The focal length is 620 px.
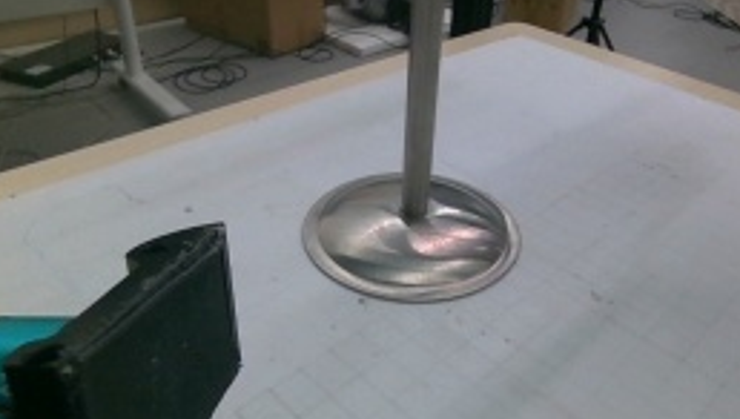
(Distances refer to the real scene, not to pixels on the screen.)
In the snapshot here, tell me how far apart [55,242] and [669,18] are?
11.255ft

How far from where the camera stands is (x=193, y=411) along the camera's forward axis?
0.082 metres

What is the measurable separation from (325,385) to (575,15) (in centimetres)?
300.4

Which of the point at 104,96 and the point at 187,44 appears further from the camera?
the point at 187,44

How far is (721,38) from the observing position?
9.533ft

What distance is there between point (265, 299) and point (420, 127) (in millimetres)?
138

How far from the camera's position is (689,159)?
53.8 centimetres

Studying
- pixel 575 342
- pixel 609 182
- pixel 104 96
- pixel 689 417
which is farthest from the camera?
pixel 104 96

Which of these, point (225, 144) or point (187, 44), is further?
point (187, 44)

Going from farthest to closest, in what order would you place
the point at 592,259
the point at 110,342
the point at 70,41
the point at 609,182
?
the point at 70,41 > the point at 609,182 > the point at 592,259 > the point at 110,342

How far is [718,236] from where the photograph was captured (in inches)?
17.22

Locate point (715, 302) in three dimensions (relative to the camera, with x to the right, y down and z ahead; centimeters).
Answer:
(22.2, 6.0, 37.5)

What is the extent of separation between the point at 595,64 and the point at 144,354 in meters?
0.764

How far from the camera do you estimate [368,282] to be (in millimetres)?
381

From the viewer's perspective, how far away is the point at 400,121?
58.0 cm

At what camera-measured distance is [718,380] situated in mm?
321

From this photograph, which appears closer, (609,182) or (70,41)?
(609,182)

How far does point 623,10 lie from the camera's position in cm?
324.6

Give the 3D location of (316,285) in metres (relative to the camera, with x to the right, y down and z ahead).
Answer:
(-0.031, 0.047, 0.384)

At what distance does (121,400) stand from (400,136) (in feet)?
1.643

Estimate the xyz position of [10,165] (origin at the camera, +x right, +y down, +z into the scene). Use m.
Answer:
(-0.898, -0.111, 1.668)

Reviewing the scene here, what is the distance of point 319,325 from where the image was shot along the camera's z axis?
0.354m

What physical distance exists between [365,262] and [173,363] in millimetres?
318
